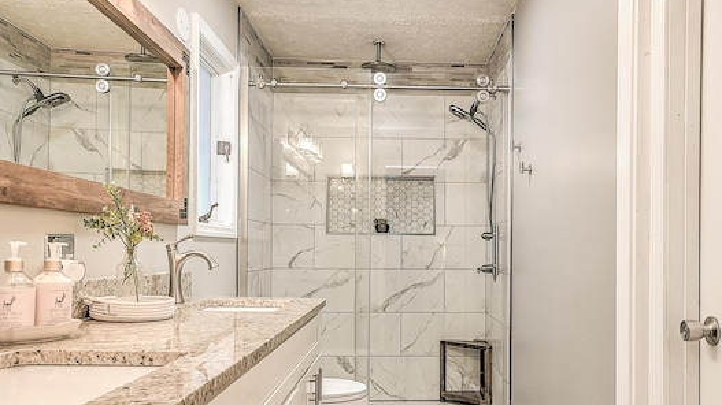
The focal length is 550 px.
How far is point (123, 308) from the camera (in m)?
1.506
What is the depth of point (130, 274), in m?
1.683
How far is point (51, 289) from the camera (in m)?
1.238
